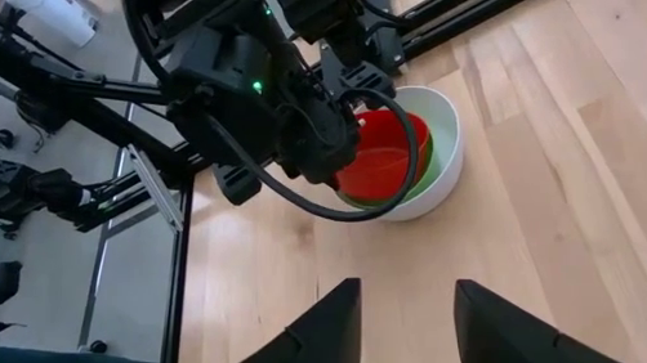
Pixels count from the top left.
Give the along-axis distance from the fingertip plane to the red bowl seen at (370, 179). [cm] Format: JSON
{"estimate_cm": 33.1}
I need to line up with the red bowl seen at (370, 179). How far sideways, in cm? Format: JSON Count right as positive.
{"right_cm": -1.4}
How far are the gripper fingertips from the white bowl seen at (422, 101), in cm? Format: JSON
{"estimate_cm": 40.7}
